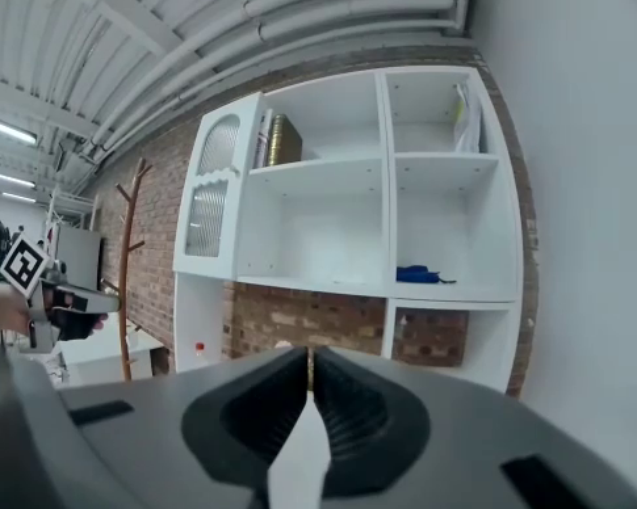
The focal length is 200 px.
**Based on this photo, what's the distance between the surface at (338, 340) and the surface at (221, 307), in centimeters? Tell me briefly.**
I'd say 53.4 cm.

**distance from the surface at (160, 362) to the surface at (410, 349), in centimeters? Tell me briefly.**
Roughly 156.3 cm in a straight line.

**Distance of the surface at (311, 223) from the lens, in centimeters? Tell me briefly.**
73.0 cm, roughly.

